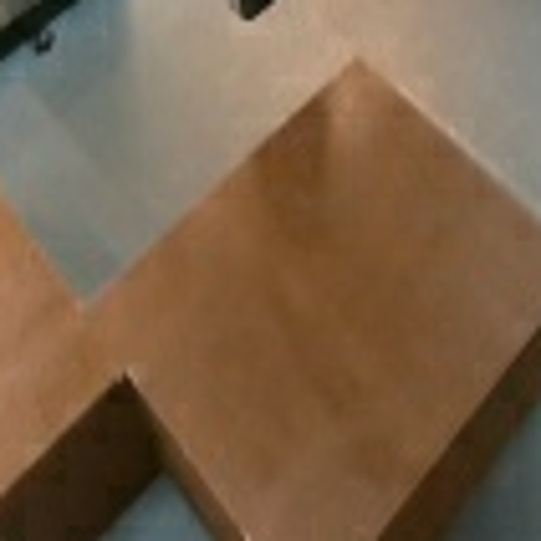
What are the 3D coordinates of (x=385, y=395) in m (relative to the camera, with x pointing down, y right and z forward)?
(0.016, 0.020, 0.134)

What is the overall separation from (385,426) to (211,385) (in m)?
0.030

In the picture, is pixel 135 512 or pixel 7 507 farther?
pixel 135 512

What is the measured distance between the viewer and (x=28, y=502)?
0.462 ft

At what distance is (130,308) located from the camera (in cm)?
14.8

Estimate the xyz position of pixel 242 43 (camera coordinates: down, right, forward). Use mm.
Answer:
(-47, -7, 221)

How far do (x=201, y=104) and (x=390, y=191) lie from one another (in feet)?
0.243

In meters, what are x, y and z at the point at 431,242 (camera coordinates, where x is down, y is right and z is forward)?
(-0.004, 0.030, 0.147)

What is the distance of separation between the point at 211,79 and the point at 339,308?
0.291 feet

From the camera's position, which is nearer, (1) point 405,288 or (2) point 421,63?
(1) point 405,288

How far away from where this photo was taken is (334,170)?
0.157 metres

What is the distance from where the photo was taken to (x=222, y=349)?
142 mm

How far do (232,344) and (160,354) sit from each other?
0.012 meters

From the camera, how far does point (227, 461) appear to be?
0.433 ft

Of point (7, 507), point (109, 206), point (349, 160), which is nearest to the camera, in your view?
point (7, 507)

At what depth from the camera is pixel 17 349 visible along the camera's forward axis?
0.147m

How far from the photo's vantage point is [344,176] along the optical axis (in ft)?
0.513

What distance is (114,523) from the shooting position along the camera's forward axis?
162 mm

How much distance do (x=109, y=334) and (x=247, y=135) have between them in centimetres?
7.2

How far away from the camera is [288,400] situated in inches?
5.34

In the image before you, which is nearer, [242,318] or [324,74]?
[242,318]

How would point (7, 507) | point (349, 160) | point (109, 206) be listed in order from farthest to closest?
point (109, 206) > point (349, 160) > point (7, 507)

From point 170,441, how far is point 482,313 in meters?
0.057
